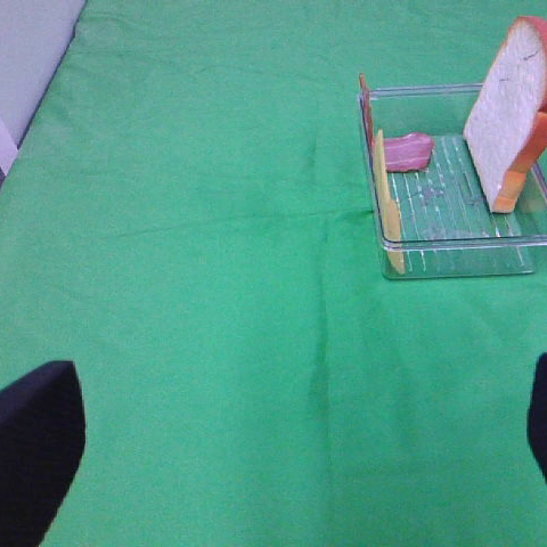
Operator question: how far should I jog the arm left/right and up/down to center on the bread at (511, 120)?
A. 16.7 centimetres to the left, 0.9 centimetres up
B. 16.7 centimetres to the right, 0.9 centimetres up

B.

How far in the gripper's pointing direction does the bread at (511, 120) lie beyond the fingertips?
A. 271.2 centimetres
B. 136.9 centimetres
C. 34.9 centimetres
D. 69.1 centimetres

C.

